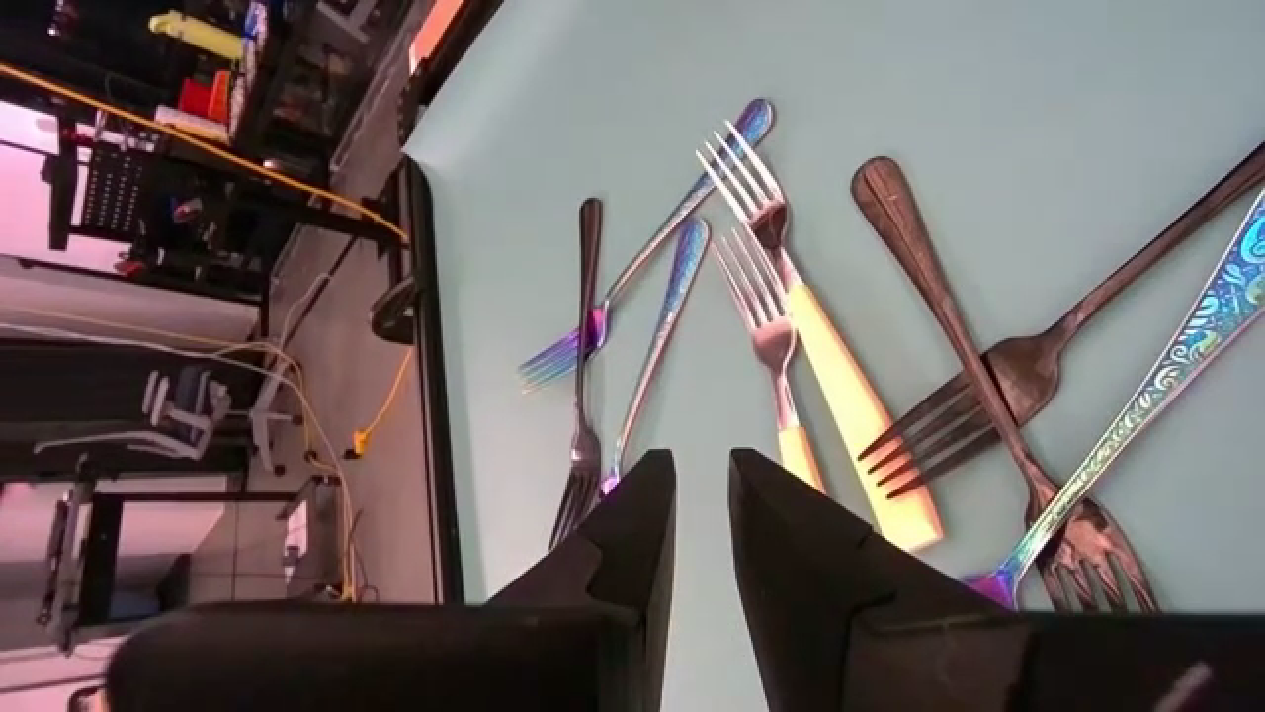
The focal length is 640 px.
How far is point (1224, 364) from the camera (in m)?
0.17
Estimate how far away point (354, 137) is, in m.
3.52
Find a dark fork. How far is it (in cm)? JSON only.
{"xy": [945, 432], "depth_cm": 21.4}
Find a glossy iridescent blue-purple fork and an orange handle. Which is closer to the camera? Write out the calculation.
Glossy iridescent blue-purple fork: at (550, 364), depth ≈ 39.5 cm
Orange handle: at (906, 521), depth ≈ 21.7 cm
Compare the depths: 21.7 < 39.5
Closer to the camera: orange handle
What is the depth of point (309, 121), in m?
3.48
